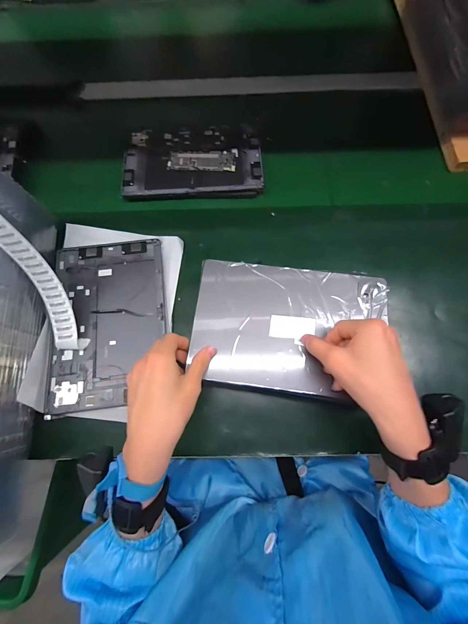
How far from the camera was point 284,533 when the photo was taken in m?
0.29

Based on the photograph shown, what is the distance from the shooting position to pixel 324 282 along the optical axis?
0.37 metres

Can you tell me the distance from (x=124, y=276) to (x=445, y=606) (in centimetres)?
52.7

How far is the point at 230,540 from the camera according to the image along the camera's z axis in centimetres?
33.5

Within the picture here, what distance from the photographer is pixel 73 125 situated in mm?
593

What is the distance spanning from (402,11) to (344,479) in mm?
985

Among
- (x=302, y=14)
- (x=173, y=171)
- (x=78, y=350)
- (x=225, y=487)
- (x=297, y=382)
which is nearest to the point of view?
(x=297, y=382)

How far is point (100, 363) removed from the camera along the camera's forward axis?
0.39 m

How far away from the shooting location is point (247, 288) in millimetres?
371

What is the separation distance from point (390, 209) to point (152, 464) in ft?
1.68

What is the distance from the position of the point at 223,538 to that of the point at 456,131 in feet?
2.48

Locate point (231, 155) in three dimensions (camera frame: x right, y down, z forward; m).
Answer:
(-0.004, -0.290, 0.503)

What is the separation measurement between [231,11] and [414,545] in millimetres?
1438

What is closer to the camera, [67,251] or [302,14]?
[67,251]

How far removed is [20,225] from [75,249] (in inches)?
3.30

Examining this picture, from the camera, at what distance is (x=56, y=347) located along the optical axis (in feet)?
1.29

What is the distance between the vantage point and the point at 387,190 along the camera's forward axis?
18.98 inches

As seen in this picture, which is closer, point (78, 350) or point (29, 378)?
point (29, 378)

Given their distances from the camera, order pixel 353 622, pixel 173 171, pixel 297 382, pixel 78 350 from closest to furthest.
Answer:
pixel 353 622
pixel 297 382
pixel 78 350
pixel 173 171

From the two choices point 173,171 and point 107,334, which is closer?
point 107,334

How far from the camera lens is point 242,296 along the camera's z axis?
369 mm

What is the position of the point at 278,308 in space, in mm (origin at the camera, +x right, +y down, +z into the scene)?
(59, -5, 363)

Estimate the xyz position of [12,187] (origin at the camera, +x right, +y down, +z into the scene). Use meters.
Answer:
(-0.298, -0.168, 0.366)
